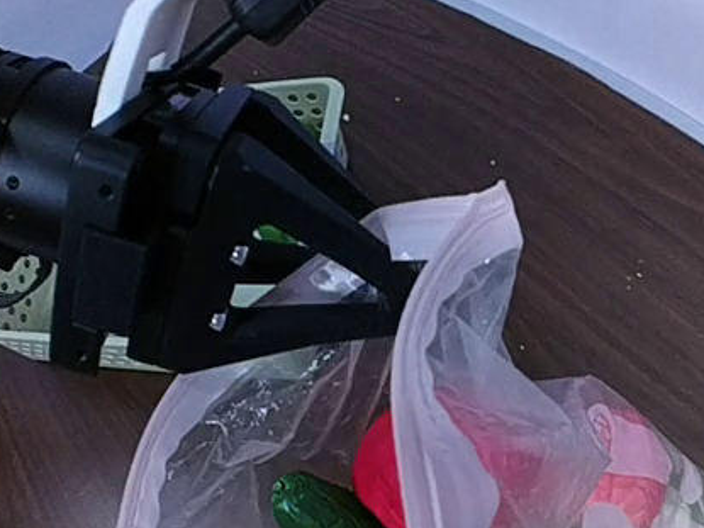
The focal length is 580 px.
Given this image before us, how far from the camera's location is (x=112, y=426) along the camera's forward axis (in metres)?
0.40

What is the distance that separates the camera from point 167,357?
0.15 meters

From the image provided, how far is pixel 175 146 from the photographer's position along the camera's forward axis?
135mm

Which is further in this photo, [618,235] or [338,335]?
[618,235]

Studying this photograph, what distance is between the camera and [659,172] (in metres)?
0.40

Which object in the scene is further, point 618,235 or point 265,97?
point 618,235

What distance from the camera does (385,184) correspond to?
450mm

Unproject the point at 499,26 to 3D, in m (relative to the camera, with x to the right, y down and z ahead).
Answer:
(0.142, -0.239, 0.530)

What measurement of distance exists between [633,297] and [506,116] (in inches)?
7.41

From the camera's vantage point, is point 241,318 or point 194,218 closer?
point 194,218

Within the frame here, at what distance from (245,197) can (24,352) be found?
388 millimetres

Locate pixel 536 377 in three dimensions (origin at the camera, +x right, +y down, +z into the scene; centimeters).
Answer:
(11.8, 7.3, 35.0)

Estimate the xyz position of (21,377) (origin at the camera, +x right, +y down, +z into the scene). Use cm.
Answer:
(-29.4, 9.5, 44.6)

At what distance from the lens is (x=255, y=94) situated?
7.09 inches

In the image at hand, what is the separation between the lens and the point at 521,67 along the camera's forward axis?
1.582ft

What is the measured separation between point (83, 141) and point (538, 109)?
41.0 cm

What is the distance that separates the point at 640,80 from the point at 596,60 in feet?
0.15

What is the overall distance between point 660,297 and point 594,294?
0.157 ft

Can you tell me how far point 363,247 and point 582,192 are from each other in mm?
306

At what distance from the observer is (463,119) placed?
0.47 m

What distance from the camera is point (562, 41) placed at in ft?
1.63

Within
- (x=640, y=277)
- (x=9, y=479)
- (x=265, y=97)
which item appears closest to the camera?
(x=265, y=97)

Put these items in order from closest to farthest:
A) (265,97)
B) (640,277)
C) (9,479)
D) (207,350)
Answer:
(207,350) → (265,97) → (640,277) → (9,479)
